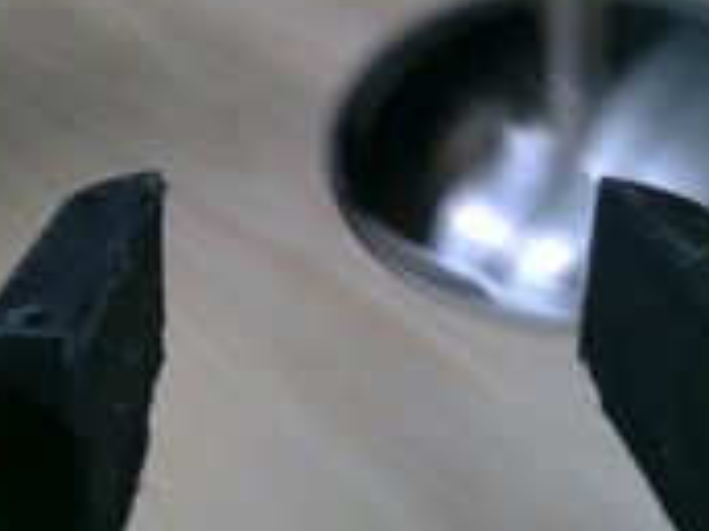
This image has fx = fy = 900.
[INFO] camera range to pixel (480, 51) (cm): 28.7
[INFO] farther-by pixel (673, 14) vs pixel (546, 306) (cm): 5.2
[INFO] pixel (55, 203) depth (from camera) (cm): 28.7
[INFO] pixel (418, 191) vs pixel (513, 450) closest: pixel (513, 450)
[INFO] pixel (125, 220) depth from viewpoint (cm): 8.3
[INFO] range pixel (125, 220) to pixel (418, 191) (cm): 18.2
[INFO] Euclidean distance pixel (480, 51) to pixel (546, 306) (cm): 9.6
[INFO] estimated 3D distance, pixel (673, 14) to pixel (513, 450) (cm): 15.5
